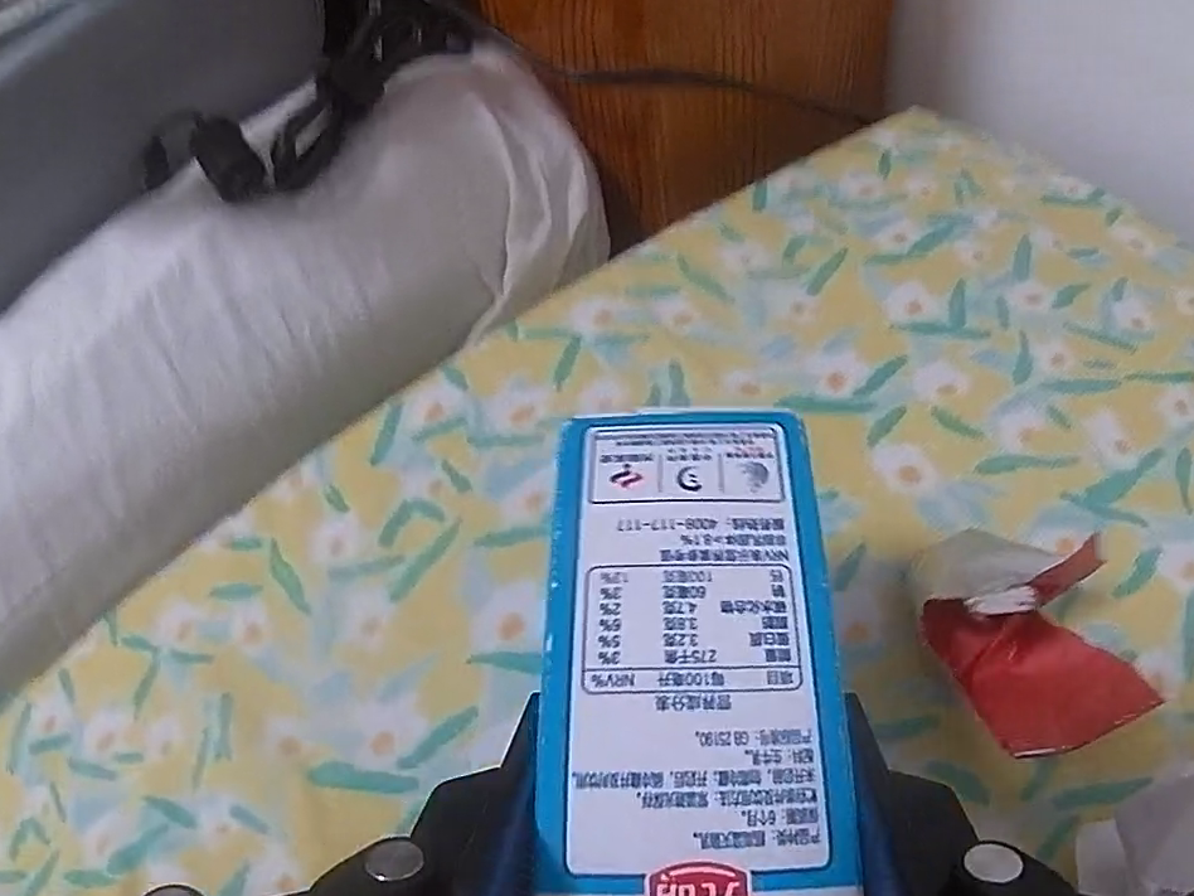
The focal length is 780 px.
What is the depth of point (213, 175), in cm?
21.6
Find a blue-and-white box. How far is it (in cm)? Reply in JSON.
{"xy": [695, 890], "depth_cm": 9.2}
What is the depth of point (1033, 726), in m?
0.148
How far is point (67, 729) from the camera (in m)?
0.171
